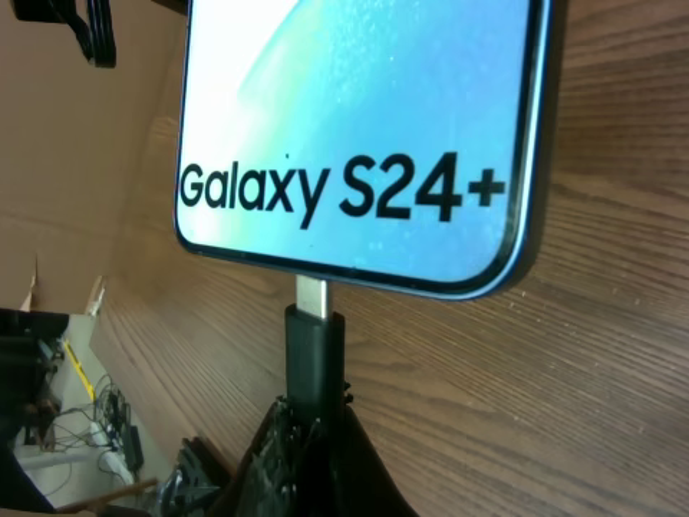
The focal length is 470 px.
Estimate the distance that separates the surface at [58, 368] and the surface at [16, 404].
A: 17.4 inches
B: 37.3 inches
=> A: 17.4 inches
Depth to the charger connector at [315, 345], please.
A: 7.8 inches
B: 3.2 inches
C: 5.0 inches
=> B: 3.2 inches
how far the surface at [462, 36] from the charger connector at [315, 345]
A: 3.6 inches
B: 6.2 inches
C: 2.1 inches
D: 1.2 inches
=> C: 2.1 inches
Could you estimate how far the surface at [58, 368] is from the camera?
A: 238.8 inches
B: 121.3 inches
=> B: 121.3 inches
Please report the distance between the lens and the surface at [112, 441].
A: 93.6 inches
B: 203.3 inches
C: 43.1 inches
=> A: 93.6 inches
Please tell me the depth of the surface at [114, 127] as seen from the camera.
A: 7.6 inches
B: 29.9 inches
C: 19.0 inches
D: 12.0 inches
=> B: 29.9 inches
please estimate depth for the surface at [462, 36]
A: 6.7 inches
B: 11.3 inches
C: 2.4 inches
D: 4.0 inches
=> C: 2.4 inches
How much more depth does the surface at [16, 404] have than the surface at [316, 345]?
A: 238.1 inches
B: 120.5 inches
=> B: 120.5 inches
